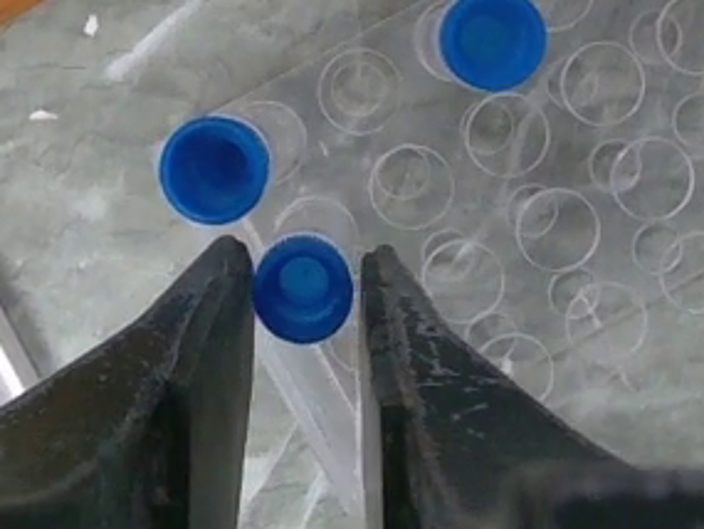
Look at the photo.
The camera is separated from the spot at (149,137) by 8.5 in.
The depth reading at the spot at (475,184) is 8.6 in.
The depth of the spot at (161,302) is 4.7 in.
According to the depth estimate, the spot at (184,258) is 8.7 in from the camera.
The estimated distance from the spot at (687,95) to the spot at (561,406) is 2.7 in.
